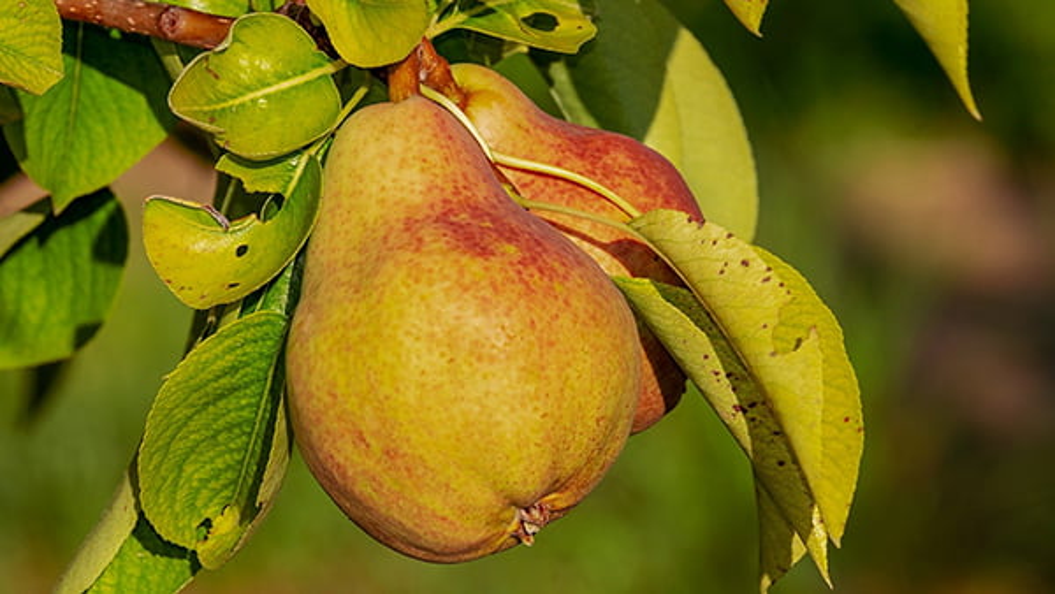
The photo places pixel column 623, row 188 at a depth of 529 millimeters.
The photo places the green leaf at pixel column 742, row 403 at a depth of 507 millimeters.
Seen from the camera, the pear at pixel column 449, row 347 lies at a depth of 465 millimeters.
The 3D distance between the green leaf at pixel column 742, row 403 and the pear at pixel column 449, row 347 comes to 78 millimeters.
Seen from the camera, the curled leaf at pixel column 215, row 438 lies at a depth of 503 millimeters.
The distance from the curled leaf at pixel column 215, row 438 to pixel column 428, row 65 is 100 millimeters.
